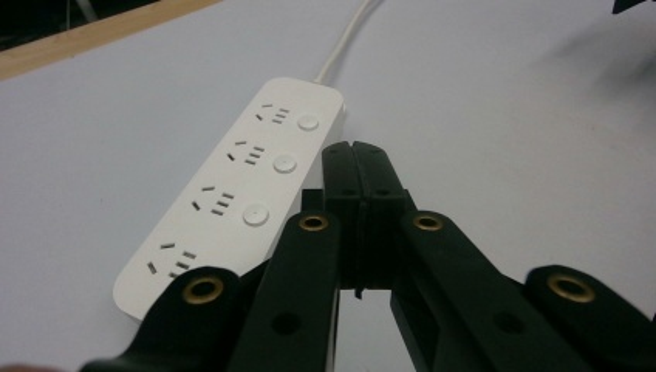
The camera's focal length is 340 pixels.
Input: How do the surface at x=611, y=55 and the surface at x=102, y=273 compare, which is closer to the camera?
Output: the surface at x=102, y=273
Input: Estimate the camera's range to the power strip seen at x=232, y=186. [mm] Roughly is fine.
Output: roughly 210mm
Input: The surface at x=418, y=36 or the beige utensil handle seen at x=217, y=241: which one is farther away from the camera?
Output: I can't answer that: there isn't a beige utensil handle in the photo.
